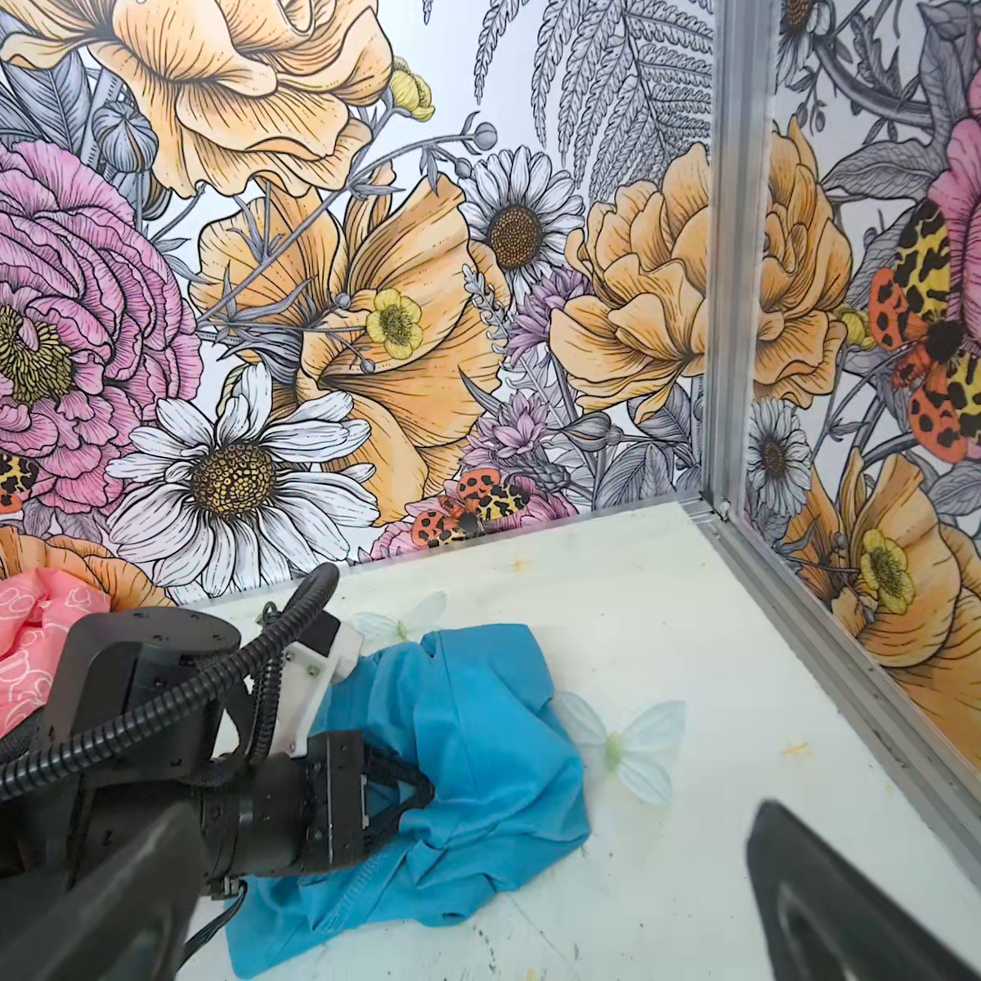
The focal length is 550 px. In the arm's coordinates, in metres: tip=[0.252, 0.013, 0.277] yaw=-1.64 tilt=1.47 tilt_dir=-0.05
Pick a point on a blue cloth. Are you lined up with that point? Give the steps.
Blue cloth: at (448, 700)
Going straight down, the gripper lands: below the image
Offset right in the image ≈ -0.047 m
Offset up in the image ≈ 0.189 m
Image right, in the arm's axes = (cos(yaw), sin(yaw)) = (cos(-1.64), sin(-1.64)) = (-0.069, -0.998)
Image up, in the arm's axes = (-sin(yaw), cos(yaw)) = (0.998, -0.069)
Move = offset right × image right + offset up × image up = -0.047 × (-0.069, -0.998) + 0.189 × (0.998, -0.069) = (0.192, 0.034) m
New position = tip + move = (0.252, 0.013) + (0.192, 0.034) = (0.444, 0.047) m
Length of the move = √(0.192² + 0.034²) = 0.195 m
Lined up (within 0.02 m)? 0.195 ≥ 0.02, so no
